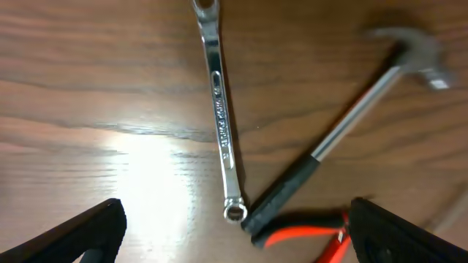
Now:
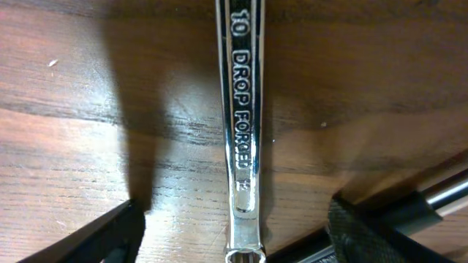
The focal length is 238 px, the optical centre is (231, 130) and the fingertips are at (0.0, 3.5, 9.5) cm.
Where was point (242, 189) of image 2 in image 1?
[225, 157]
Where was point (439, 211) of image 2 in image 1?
[318, 158]
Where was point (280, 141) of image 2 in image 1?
[242, 137]
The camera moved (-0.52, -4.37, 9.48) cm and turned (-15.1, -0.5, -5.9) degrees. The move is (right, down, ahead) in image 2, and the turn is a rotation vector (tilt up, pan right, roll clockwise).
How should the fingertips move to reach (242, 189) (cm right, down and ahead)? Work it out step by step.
Same point in image 1: (225, 157)
Lens distortion: small
With the camera's turn undone = (225, 157) rotated by (15.1, 0.5, 5.9) degrees = (228, 93)
Shift in y = 93 - 189 = -96 px
Pixels from centre = 93 - 130 = -37 px
Depth = (focal length * move down - pixels from centre * move ahead) / shift = (238 * (-4.37) - (-37) * 9.48) / (-96) = (-1040.06 - (-350.76)) / (-96) = -689.3 / (-96) = 7.2 cm
Right of the camera = (x - centre x) * depth / focal length = (242 - 231) * 7.2 / 238 = 0.3 cm
Down from the camera = (y - centre y) * depth / focal length = (189 - 130) * 7.2 / 238 = 1.8 cm
Offset = (right, down, depth) - fingertips = (0.3, 1.8, 7.2) - (0.0, 3.5, 9.5) = (0.3, -1.7, -2.3) cm
Between the fingers? no
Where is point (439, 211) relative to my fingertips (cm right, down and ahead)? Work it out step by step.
Same point in image 1: (318, 158)
Lens distortion: small
With the camera's turn undone = (318, 158) rotated by (15.1, 0.5, 5.9) degrees = (320, 104)
Shift in x = 320 - 439 = -119 px
Pixels from centre = 320 - 231 = 89 px
Depth = (focal length * move right - pixels from centre * move ahead) / shift = (238 * (-0.52) - 89 * 9.48) / (-119) = (-123.76 - 843.72) / (-119) = -967.48 / (-119) = 8.1 cm
Right of the camera = (x - centre x) * depth / focal length = (439 - 231) * 8.1 / 238 = 7.1 cm
Down from the camera = (y - centre y) * depth / focal length = (211 - 130) * 8.1 / 238 = 2.8 cm
Offset = (right, down, depth) - fingertips = (7.1, 2.8, 8.1) - (0.0, 3.5, 9.5) = (7.1, -0.7, -1.4) cm
Between the fingers? no
